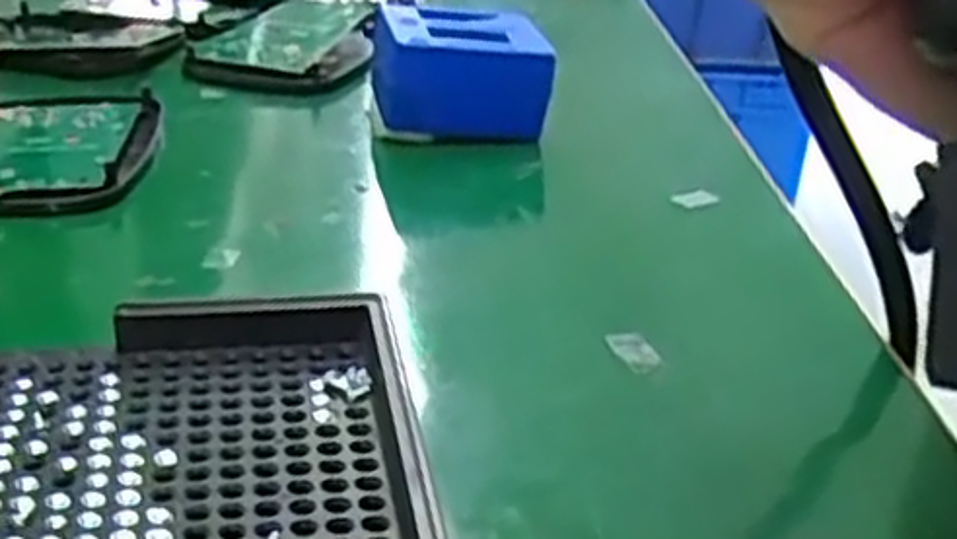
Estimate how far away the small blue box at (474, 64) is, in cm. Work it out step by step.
Opposite edges: (370, 72), (555, 72)
Physical size ≈ 6.2 cm
Apparent size = 555 - 370 = 185 px
Focal length ≈ 1270 px
Distance from the camera = focal length × physical size / apparent size = 1270 × 6.2 / 185 = 42.6 cm
